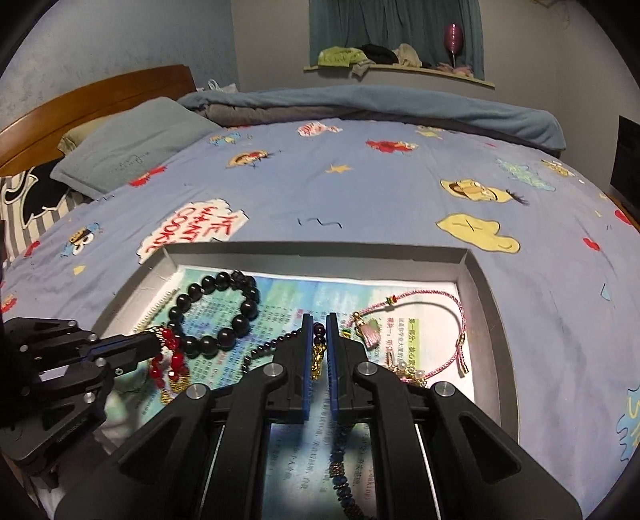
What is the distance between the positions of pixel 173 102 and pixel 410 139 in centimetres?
107.1

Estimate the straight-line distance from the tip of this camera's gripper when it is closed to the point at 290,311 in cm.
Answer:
5.7

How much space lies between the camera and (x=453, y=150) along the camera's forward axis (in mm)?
507

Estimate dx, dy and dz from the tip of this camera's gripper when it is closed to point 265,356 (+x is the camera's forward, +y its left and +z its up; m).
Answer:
(0.024, 0.035, -0.026)

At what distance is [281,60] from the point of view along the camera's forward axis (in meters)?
1.600

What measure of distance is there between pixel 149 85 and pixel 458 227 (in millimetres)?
1644

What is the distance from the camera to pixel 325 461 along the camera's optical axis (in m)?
0.098

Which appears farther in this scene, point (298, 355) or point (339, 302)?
point (339, 302)

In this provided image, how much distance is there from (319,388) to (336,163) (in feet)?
1.350

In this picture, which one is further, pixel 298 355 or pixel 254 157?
pixel 254 157

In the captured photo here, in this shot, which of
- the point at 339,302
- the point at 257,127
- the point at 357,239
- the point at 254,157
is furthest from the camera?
the point at 257,127

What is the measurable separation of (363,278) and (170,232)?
270 mm

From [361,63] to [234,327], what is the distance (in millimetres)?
2114

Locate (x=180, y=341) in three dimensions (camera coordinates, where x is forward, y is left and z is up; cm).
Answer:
(15.7, 10.2, -5.9)

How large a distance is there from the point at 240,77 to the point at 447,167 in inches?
89.84

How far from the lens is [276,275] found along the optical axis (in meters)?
0.211

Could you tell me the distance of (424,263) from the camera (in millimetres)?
173

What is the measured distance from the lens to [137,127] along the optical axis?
66.0 centimetres

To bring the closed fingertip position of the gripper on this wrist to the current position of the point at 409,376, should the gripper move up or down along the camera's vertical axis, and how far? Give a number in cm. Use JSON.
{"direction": "down", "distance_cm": 3.2}

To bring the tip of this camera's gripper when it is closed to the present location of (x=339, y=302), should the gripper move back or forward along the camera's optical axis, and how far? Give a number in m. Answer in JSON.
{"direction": "forward", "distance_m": 0.052}

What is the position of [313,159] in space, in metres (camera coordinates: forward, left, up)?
(0.475, 0.006, 0.210)

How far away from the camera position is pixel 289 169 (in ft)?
1.453

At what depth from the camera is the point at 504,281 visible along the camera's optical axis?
0.565 ft

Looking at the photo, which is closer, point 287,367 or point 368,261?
point 287,367

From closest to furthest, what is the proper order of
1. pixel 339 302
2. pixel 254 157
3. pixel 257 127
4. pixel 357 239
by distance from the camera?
pixel 339 302, pixel 357 239, pixel 254 157, pixel 257 127

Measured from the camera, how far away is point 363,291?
0.186m

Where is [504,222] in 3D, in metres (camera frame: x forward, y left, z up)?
(0.244, -0.239, 0.051)
